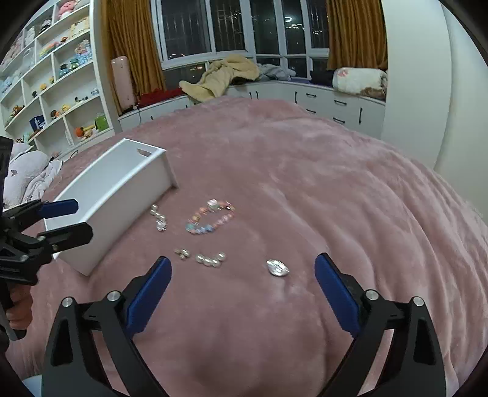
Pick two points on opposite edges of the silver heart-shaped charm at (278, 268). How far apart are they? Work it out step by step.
True size ≈ 2.7 cm
Opposite edges: (267, 268), (288, 268)
Size in pixels = 288 − 267 = 21 px
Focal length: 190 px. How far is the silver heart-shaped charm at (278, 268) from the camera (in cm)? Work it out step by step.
Distance = focal length × true size ÷ size in pixels = 190 × 2.7 ÷ 21 = 24.4 cm
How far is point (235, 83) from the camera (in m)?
1.681
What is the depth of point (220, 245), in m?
0.271
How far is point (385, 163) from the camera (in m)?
0.354
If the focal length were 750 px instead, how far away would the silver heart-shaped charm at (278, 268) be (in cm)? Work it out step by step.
Distance = focal length × true size ÷ size in pixels = 750 × 2.7 ÷ 21 = 96.4 cm
